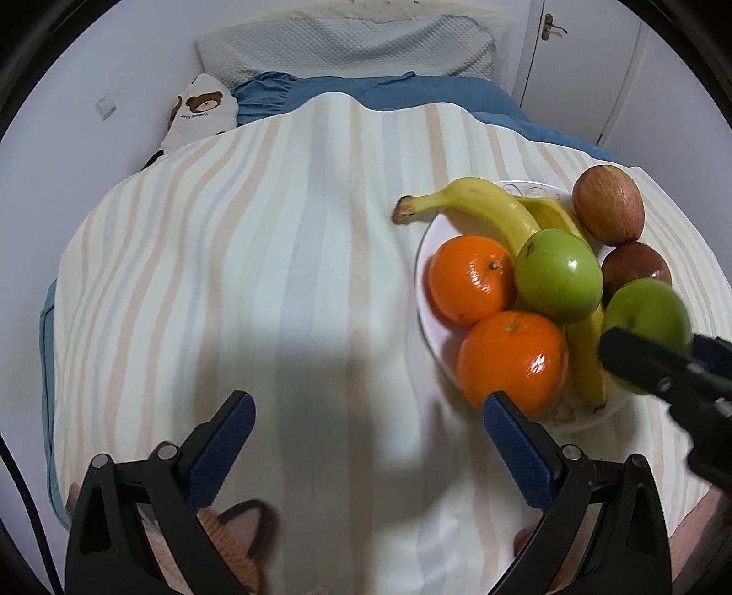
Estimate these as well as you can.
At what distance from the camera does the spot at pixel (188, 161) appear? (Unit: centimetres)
about 21.4 cm
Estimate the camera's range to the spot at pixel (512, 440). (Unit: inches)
about 3.1 in
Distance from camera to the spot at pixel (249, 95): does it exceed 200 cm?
no
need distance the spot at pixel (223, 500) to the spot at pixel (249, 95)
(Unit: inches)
about 56.8 in
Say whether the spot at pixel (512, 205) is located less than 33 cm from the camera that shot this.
yes
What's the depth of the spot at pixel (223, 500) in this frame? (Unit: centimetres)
about 11.3 cm
